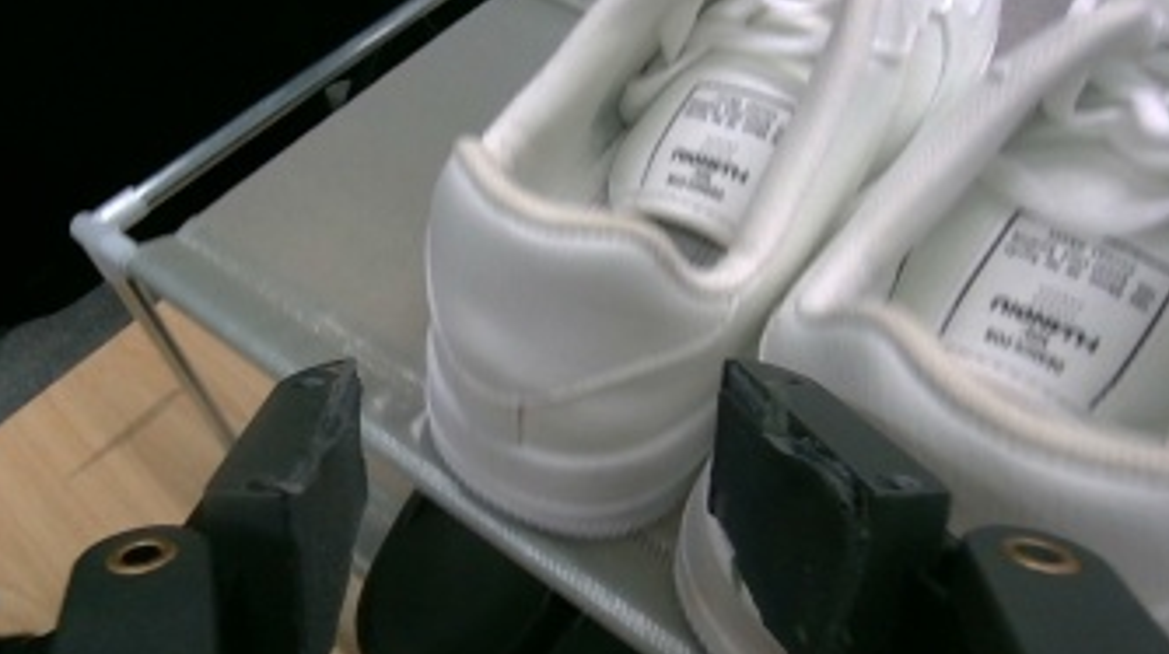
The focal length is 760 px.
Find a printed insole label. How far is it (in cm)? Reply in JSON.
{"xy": [1058, 306], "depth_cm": 16.7}
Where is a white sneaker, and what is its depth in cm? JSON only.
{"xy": [607, 281], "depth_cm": 13.9}
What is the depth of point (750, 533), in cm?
8.8
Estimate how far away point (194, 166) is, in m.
0.308
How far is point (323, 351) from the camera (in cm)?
24.3
